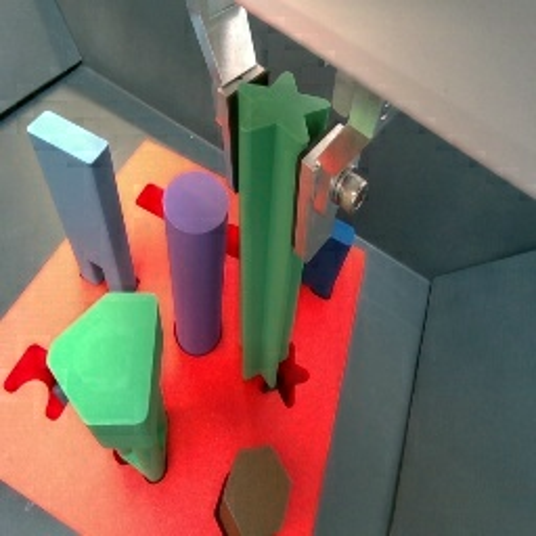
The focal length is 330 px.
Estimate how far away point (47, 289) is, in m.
0.236
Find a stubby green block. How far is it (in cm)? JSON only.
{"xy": [116, 367], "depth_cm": 11.9}
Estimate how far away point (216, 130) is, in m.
0.395
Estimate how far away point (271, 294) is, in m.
0.171
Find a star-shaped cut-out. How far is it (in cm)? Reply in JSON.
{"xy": [289, 380], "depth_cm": 23.5}
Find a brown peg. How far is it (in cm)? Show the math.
Position in the image: (256, 495)
Edge pixels: (222, 490), (287, 490)
Size in pixels = 287 − 222 = 65 px
True size ≈ 3.1 cm
Distance from the camera = focal length × true size / size in pixels = 330 × 3.1 / 65 = 15.7 cm
